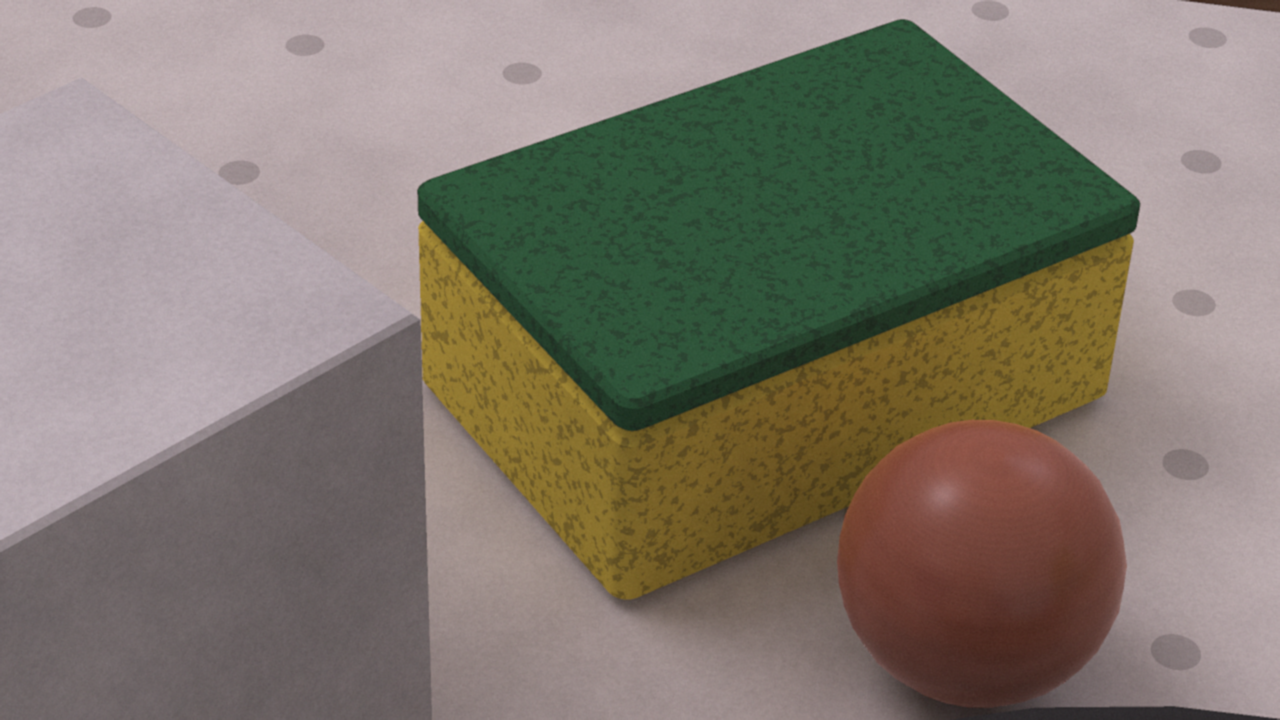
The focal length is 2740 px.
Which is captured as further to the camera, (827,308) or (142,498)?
(827,308)

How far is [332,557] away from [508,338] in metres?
0.071

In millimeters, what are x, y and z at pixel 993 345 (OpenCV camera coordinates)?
(53, -2, 413)

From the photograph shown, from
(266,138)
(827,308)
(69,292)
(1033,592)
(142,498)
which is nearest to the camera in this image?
(142,498)

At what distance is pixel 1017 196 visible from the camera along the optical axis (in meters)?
0.414

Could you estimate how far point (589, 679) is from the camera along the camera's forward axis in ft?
1.277

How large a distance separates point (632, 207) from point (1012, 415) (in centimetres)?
6.9

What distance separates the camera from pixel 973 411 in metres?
0.420

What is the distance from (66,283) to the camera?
32.9 cm

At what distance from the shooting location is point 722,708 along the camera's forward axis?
386 millimetres

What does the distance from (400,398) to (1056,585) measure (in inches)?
3.67

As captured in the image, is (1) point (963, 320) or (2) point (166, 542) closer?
(2) point (166, 542)

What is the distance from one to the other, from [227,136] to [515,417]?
10.9 centimetres

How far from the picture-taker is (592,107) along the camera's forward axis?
49.9cm

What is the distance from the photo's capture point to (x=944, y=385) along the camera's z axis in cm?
41.2

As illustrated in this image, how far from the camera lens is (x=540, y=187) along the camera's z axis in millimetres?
412

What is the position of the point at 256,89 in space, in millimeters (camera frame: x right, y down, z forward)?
(-70, -49, 500)
